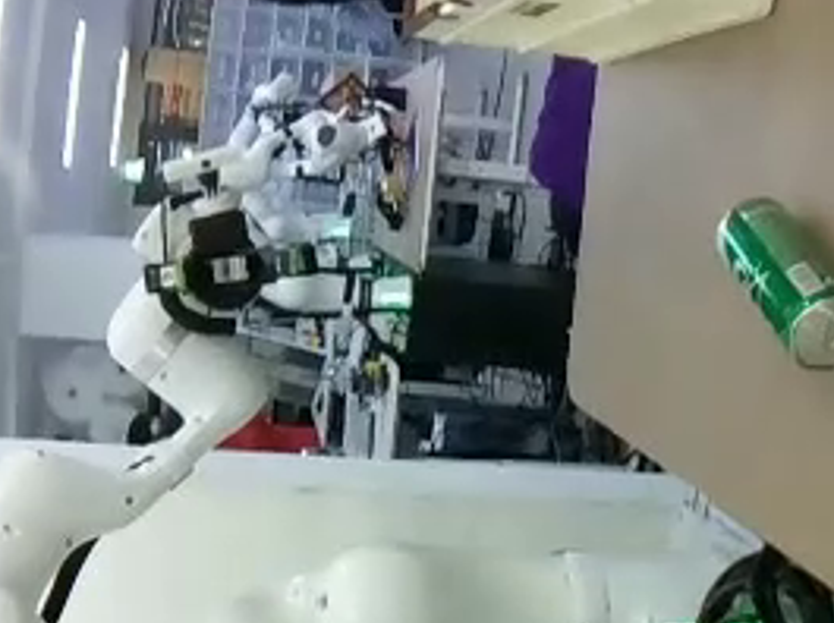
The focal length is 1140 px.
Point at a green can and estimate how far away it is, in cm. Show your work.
Location: (769, 250)
Endpoints: (763, 311), (826, 259)
Apparent span = sqrt((826 - 763)^2 + (311 - 259)^2) = 82 px
Physical span ≈ 4.8 cm
Depth = focal length * physical span / apparent span = 1140 * 4.8 / 82 = 66.7 cm
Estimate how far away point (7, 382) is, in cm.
555.1
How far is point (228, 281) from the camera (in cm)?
103.9
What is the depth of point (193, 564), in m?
1.874
